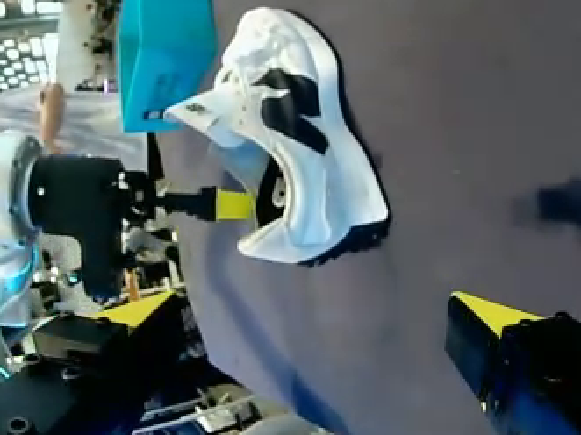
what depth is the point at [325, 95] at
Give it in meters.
0.327 m
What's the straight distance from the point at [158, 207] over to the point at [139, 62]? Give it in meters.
0.397 m
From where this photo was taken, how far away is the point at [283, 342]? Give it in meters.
0.558 m
